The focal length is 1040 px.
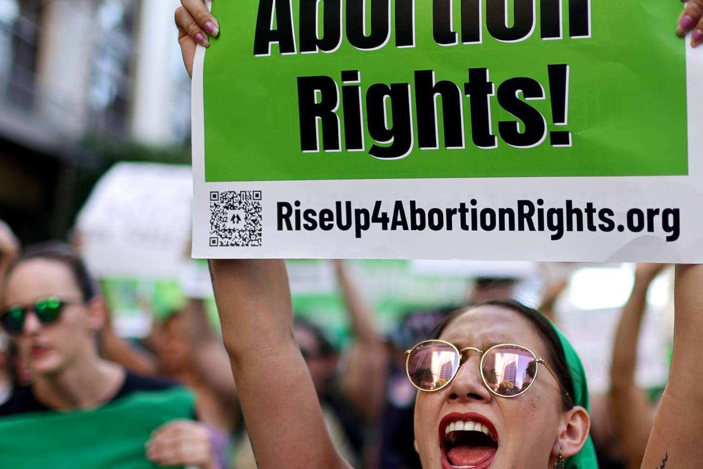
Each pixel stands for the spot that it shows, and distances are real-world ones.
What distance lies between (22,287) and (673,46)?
241 centimetres

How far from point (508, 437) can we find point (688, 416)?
337mm

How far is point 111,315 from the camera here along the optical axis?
6499mm

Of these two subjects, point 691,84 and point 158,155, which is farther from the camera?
point 158,155

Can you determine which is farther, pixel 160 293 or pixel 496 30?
pixel 160 293

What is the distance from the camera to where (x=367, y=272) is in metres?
9.23

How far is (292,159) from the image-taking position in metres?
1.92

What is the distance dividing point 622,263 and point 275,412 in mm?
747

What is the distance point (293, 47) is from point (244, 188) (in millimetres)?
279

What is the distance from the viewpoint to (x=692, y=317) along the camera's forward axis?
1.65 meters

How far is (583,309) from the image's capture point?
23.8 feet

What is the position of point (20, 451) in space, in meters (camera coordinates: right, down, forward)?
(-0.97, 0.63, 3.18)

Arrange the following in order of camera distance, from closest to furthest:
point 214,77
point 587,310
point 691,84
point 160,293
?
point 691,84, point 214,77, point 587,310, point 160,293

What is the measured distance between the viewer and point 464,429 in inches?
74.8

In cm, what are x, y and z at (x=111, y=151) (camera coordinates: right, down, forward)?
(-548, -191, 2431)

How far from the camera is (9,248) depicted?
5026 millimetres

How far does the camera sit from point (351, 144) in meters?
1.88

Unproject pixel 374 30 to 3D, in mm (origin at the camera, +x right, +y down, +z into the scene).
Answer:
(40, -362, 1838)

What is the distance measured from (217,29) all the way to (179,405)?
1.61 meters

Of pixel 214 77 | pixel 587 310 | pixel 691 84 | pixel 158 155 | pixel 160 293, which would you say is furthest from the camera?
pixel 158 155

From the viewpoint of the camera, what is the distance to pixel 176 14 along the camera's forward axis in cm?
216

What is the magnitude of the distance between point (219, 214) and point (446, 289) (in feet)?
22.8

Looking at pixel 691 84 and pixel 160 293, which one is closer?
pixel 691 84
